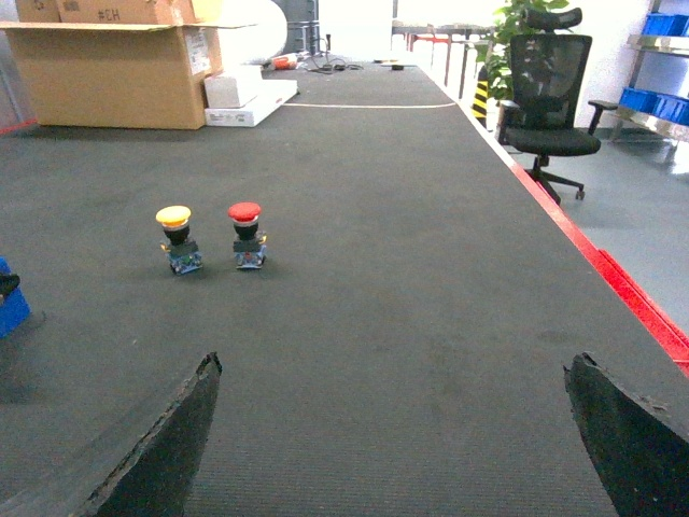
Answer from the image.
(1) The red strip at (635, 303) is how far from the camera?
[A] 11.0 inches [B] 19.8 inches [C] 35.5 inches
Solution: [B]
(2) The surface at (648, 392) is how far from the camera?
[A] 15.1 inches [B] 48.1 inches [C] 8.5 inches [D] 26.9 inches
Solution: [A]
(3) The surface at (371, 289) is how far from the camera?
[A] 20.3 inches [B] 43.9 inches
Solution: [A]
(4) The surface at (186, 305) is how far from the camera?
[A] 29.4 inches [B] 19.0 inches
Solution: [B]
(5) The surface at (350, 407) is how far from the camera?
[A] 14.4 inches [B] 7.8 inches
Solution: [A]
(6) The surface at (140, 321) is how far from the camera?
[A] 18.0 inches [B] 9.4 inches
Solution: [A]
